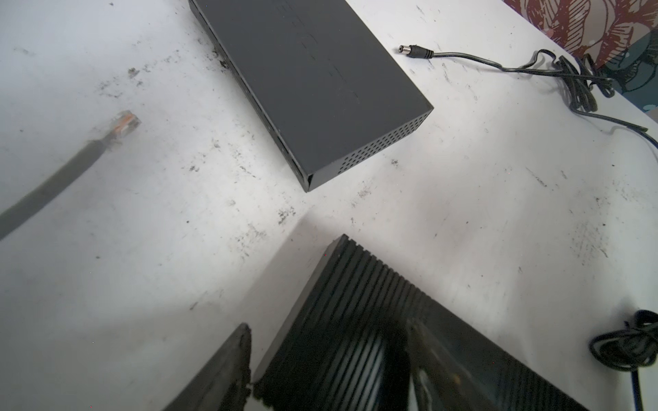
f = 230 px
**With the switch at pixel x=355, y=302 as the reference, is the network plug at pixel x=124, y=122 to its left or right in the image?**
left

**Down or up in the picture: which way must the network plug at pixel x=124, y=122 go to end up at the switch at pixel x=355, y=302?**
down

